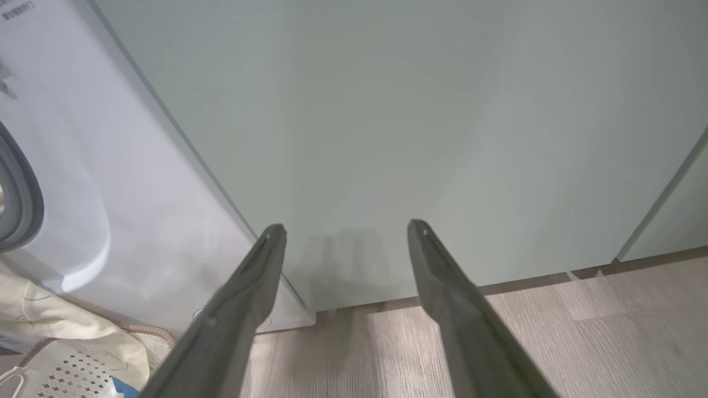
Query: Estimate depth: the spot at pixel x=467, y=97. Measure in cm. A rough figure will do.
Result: Relative to the camera, the spot at pixel x=467, y=97 sits at a depth of 20 cm.
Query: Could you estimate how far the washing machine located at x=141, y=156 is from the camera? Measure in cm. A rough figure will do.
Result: Relative to the camera, the washing machine located at x=141, y=156 sits at a depth of 21 cm.
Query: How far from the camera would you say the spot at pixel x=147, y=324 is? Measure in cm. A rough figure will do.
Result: The spot at pixel x=147, y=324 lies at roughly 42 cm from the camera.
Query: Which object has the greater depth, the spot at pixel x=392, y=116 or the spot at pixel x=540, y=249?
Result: Between the spot at pixel x=392, y=116 and the spot at pixel x=540, y=249, the more distant from the lens is the spot at pixel x=540, y=249.
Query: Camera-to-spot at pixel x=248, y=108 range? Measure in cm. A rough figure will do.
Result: The estimated depth of the spot at pixel x=248, y=108 from the camera is 19 cm.
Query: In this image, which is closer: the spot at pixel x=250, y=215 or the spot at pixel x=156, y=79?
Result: Of the spot at pixel x=156, y=79 and the spot at pixel x=250, y=215, the one nearer the lens is the spot at pixel x=156, y=79.
